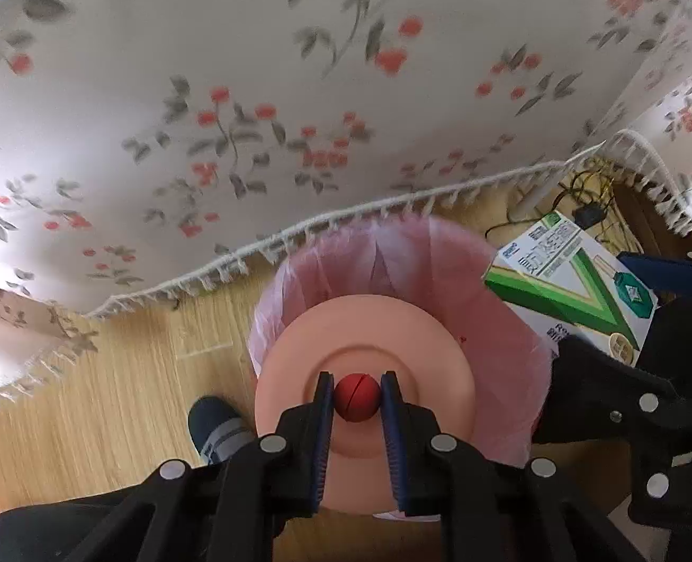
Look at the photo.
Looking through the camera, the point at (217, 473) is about 6.9 cm away.
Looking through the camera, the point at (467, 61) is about 13.0 cm away.
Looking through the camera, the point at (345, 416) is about 11.0 cm away.
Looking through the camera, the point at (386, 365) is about 12.5 cm away.
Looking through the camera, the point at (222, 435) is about 46.5 cm away.
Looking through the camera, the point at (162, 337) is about 57.5 cm away.
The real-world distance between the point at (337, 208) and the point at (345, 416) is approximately 18.2 cm.
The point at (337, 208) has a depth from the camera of 25.7 cm.
